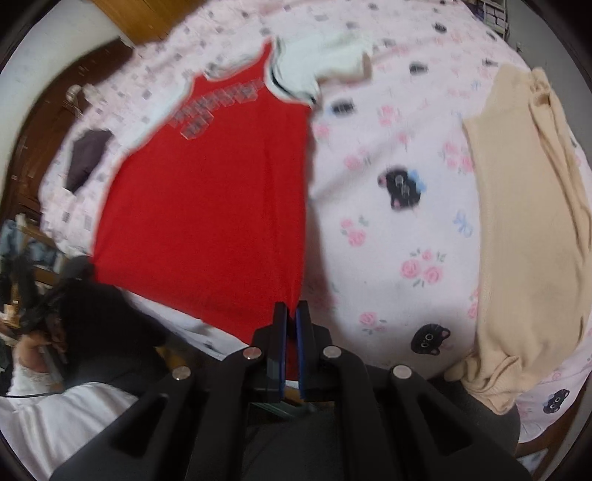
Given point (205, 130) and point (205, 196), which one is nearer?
point (205, 196)

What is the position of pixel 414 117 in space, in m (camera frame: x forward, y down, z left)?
(0.156, -0.118, -0.109)

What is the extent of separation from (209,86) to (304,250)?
346mm

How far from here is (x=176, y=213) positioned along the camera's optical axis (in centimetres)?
21.2

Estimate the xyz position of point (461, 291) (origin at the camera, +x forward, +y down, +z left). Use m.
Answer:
(0.118, 0.026, -0.112)

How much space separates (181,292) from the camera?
0.189 metres

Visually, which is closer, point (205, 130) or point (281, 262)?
point (281, 262)

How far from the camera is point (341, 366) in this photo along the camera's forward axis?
0.070 metres

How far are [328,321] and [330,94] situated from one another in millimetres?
226

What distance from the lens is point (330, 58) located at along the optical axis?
21.4 centimetres

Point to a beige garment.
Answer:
(525,222)

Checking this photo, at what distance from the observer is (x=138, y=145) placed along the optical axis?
30.0cm

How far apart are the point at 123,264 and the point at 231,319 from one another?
0.603 feet

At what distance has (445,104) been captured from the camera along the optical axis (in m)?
0.148

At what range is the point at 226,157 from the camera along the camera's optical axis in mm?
208

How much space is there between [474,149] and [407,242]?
107 mm

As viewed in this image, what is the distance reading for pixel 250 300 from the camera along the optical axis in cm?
16.4
